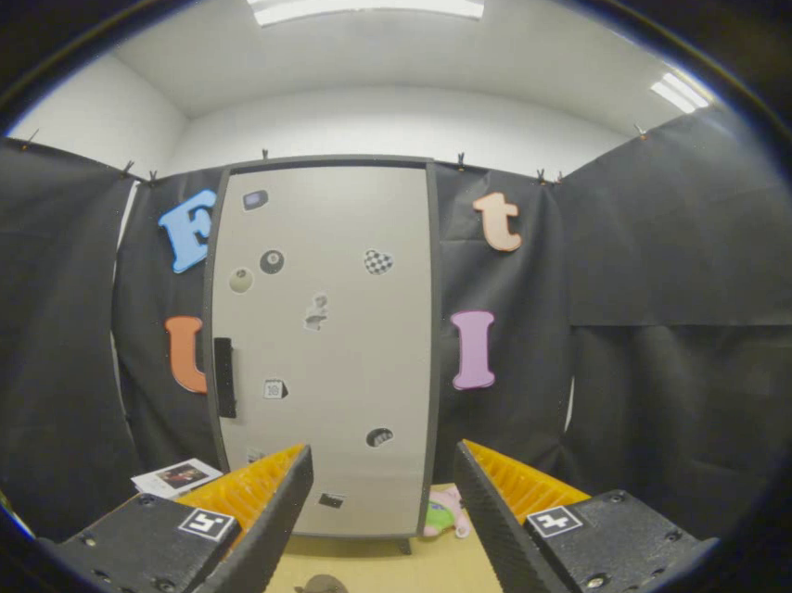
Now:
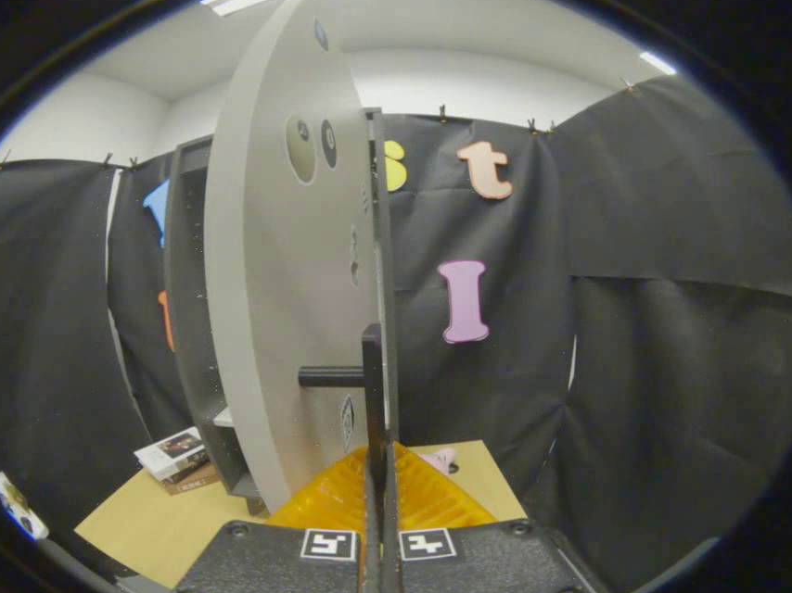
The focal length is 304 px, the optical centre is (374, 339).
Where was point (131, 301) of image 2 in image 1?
[135, 323]
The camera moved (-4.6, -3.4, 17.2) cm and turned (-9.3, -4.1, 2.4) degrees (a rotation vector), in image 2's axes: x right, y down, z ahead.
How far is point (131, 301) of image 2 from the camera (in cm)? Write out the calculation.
Same point in image 1: (135, 323)
Lens distortion: too large to triangulate
Depth ~ 94.6 cm
